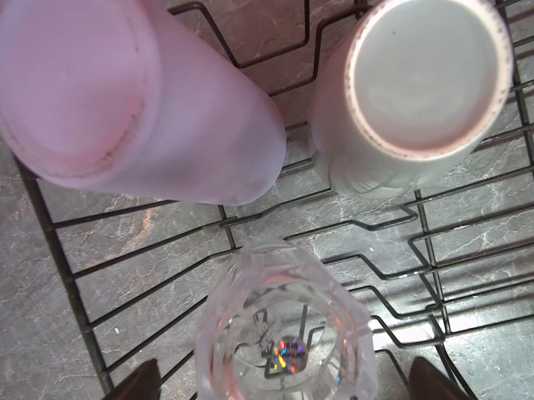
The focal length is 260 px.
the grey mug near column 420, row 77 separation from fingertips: 10.8 cm
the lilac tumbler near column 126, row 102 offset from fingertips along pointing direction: 1.6 cm
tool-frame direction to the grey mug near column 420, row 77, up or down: up
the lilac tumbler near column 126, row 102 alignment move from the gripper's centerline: left by 4.3 cm; up by 8.4 cm
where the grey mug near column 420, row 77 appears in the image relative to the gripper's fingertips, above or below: above
